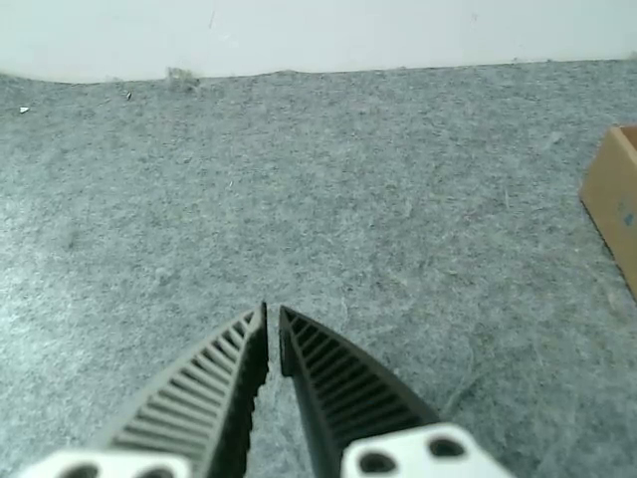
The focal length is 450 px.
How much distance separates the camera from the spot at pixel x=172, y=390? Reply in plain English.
Along the camera's viewing axis, the spot at pixel x=172, y=390 is 8.9 cm out.

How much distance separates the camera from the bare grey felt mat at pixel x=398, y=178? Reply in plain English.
Along the camera's viewing axis, the bare grey felt mat at pixel x=398, y=178 is 29.8 cm out.

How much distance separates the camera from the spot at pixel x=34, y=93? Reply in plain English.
Along the camera's viewing axis, the spot at pixel x=34, y=93 is 41.2 cm out.

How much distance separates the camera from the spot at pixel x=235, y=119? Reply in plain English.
Along the camera's viewing axis, the spot at pixel x=235, y=119 is 35.7 cm out.

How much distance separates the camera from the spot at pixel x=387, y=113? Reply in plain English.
Along the camera's viewing axis, the spot at pixel x=387, y=113 is 34.9 cm out.

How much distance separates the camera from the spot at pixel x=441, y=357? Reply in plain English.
Along the camera's viewing axis, the spot at pixel x=441, y=357 is 21.4 cm out.

